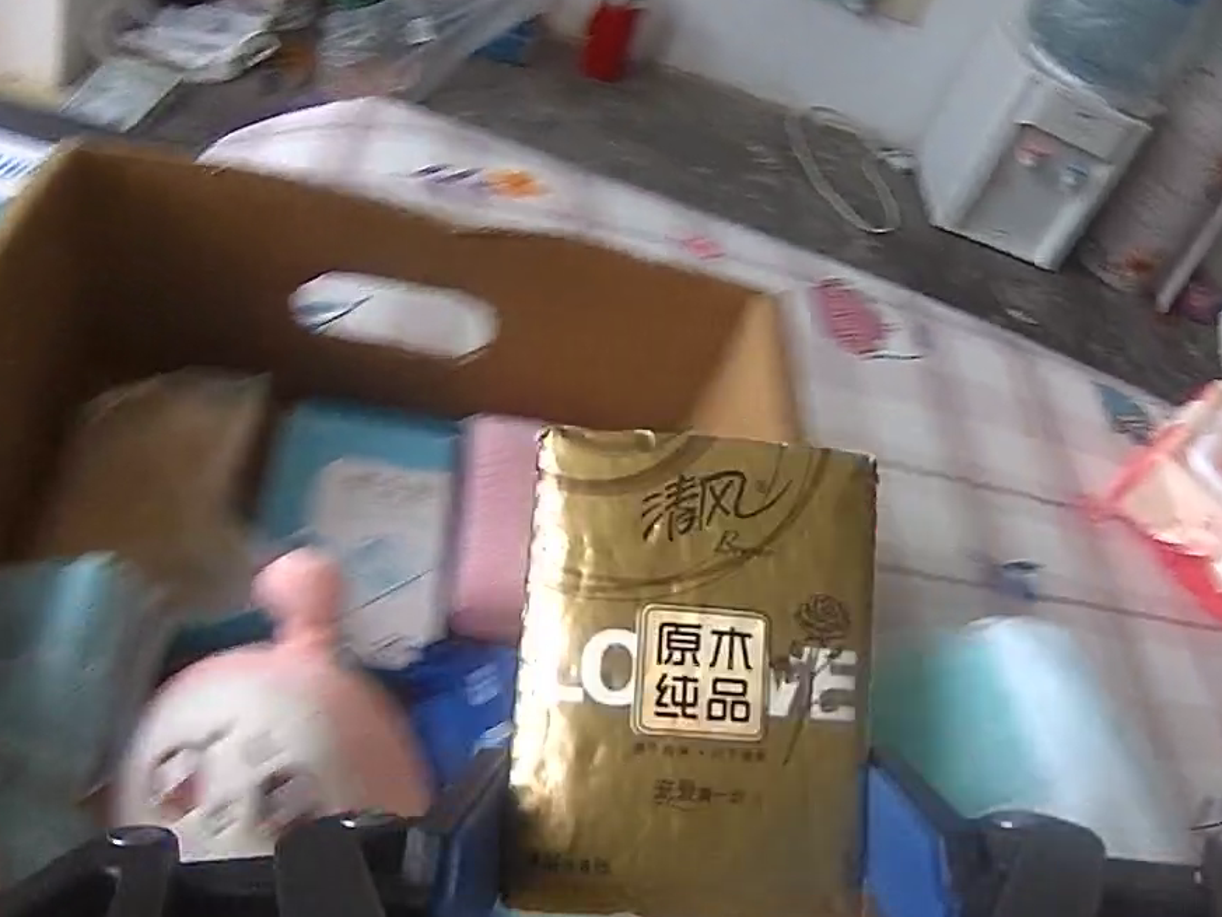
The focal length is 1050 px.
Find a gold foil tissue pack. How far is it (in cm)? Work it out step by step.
Location: (694, 625)
Endpoints: (519, 671), (866, 686)
Span in pixels = sqrt((866 - 519)^2 + (686 - 671)^2) = 347 px
Actual span: about 4.4 cm
Distance from the camera = focal length * actual span / span in pixels = 1050 * 4.4 / 347 = 13.3 cm
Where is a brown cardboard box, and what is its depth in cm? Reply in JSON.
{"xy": [128, 265], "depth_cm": 36.4}
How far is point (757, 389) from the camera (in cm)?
37.2
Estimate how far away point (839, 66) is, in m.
1.781
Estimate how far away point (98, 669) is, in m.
0.256
